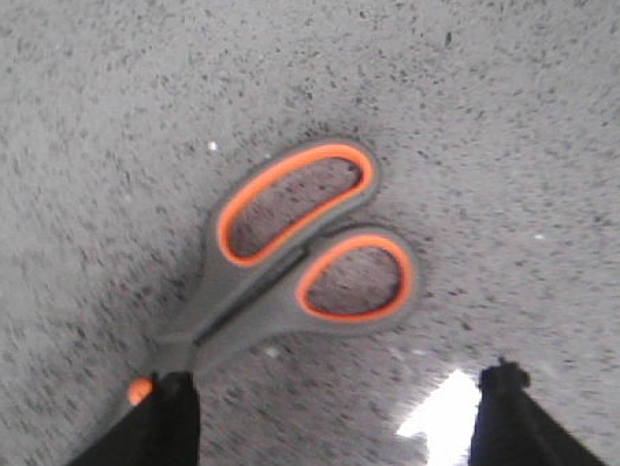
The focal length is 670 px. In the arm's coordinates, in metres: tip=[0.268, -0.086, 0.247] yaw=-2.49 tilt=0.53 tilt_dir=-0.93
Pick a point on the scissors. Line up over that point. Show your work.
Scissors: at (251, 299)
Spot straight below the gripper: (322, 383)
Offset right in the picture: about -0.028 m
Offset up in the picture: about 0.030 m
Picture right, in the arm's axes = (cos(yaw), sin(yaw)) = (cos(-2.49), sin(-2.49)) = (-0.795, -0.606)
Picture up, in the arm's axes = (-sin(yaw), cos(yaw)) = (0.606, -0.795)
Move = offset right * picture right + offset up * picture up = -0.028 * (-0.795, -0.606) + 0.030 * (0.606, -0.795) = (0.040, -0.007) m
New position = tip + move = (0.268, -0.086) + (0.040, -0.007) = (0.308, -0.093) m
Length of the move = sqrt(0.040^2 + (-0.007)^2) = 0.041 m
Lined up before the move (within 0.02 m)? 0.041 >= 0.02, so no
